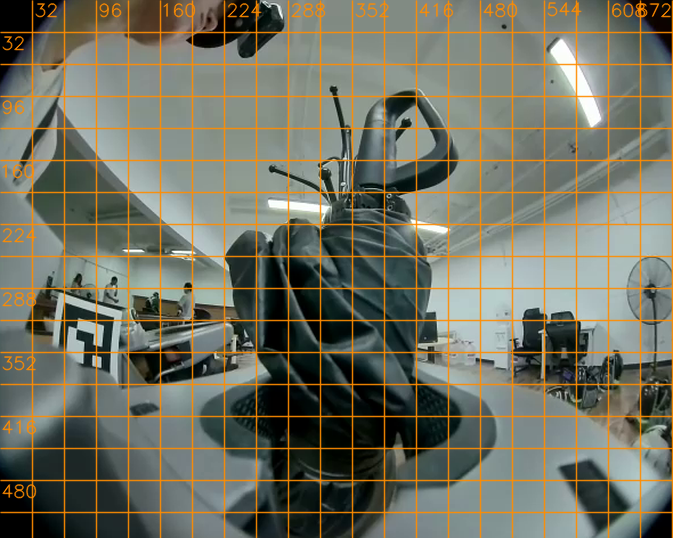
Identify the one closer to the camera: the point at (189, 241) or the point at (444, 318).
the point at (189, 241)
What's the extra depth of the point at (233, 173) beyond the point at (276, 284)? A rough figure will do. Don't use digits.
two hundred sixty-nine centimetres
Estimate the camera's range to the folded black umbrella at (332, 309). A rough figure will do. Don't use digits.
eight centimetres
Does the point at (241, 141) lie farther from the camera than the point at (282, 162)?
no
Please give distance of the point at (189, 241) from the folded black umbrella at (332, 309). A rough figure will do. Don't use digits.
three hundred forty-seven centimetres
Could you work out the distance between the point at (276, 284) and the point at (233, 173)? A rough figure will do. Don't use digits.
three hundred seventy-seven centimetres
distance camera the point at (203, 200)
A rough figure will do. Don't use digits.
two hundred ninety-eight centimetres
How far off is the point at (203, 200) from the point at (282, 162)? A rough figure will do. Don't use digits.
one hundred eighty-nine centimetres
